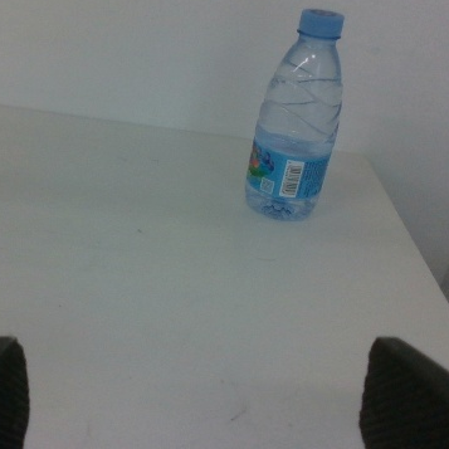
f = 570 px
My camera shows the blue cap; should I move up or down in this frame to point straight at it? -> Up
In the left-right direction, how far is the blue cap from the fingers, in mm? No need to be exact. Write numbers in words. -> Right one hundred four millimetres
Which side of the fingers is the bottle on, and how far over, in mm? No need to be exact. Write numbers in words. -> Right ninety-three millimetres
